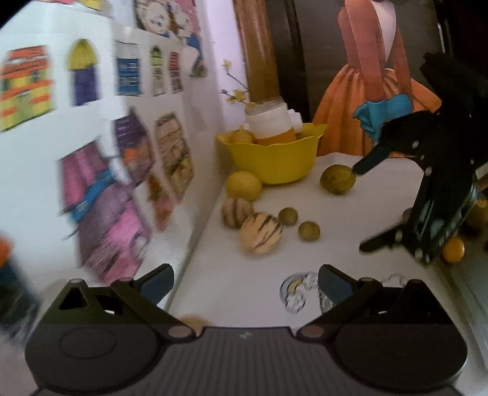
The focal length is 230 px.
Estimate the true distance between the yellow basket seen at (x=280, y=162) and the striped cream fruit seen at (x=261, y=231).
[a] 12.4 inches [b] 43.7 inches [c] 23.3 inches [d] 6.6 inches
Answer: d
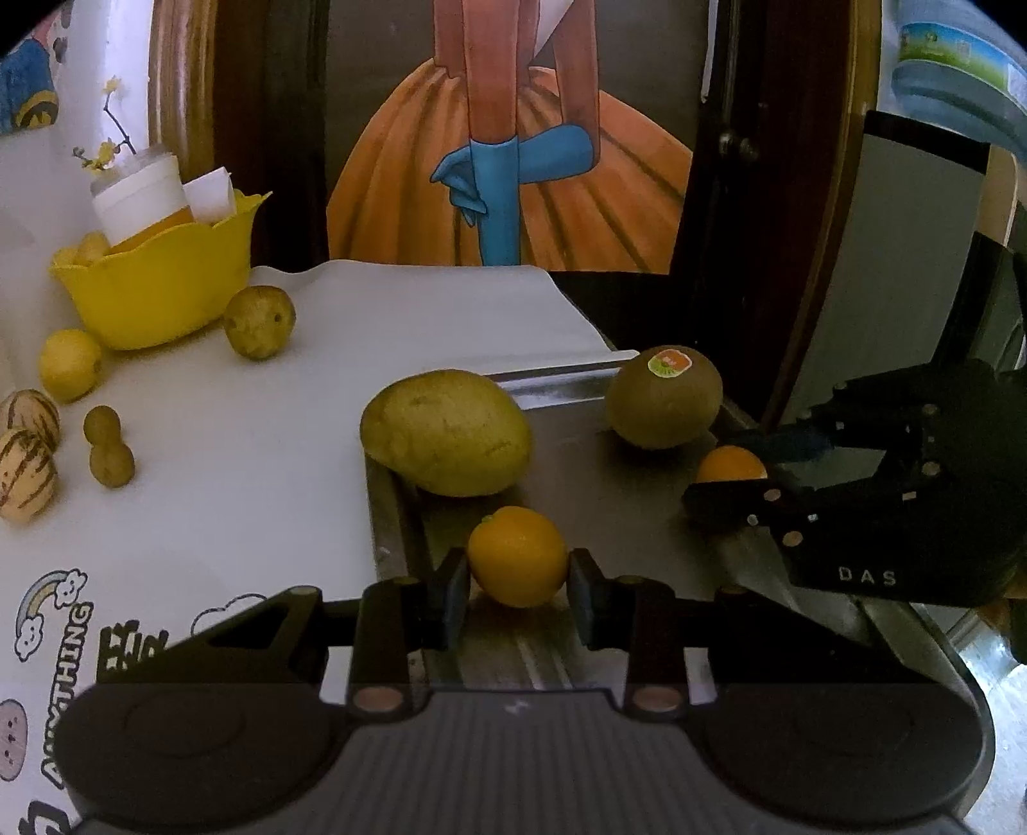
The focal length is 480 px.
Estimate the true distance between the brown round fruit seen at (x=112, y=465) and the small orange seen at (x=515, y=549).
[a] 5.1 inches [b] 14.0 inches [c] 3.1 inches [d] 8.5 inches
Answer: d
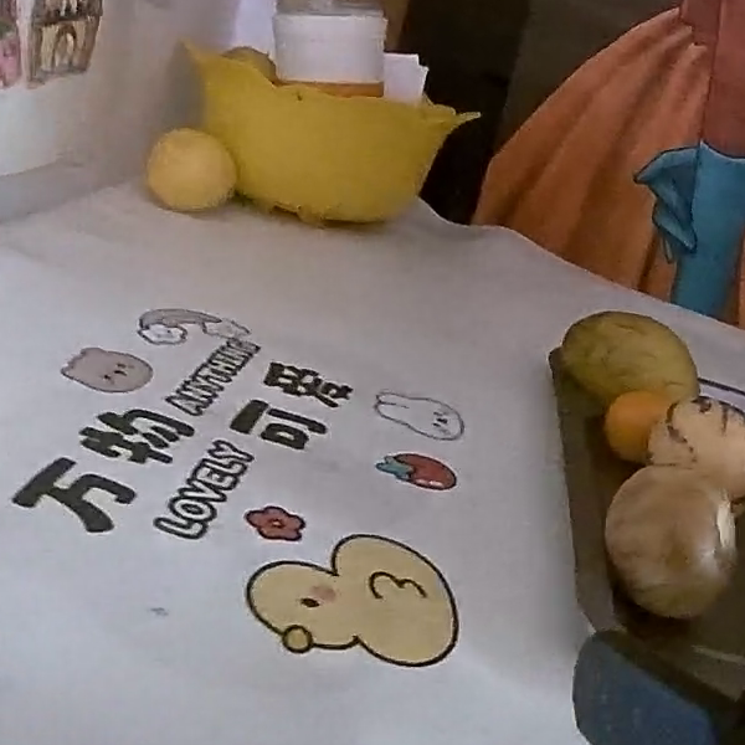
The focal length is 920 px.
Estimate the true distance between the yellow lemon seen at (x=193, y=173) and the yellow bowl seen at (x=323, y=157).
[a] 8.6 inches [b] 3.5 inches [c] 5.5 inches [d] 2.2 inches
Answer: b
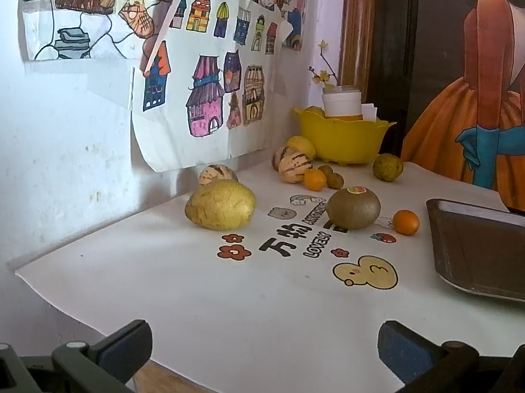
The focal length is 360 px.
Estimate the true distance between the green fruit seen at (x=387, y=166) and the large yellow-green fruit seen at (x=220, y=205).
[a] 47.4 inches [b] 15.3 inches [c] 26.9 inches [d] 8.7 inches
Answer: b
